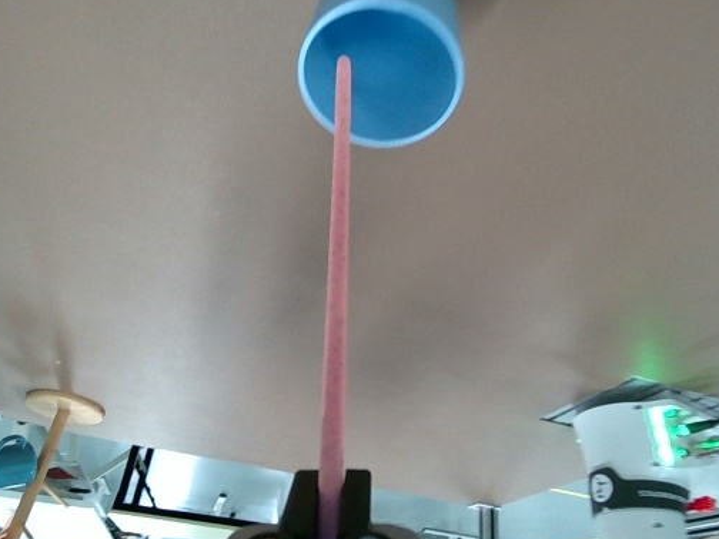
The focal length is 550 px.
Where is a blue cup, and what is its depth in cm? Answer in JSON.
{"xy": [391, 36], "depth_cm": 30.1}
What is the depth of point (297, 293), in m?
0.62
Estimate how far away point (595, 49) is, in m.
0.35
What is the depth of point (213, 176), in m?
0.47
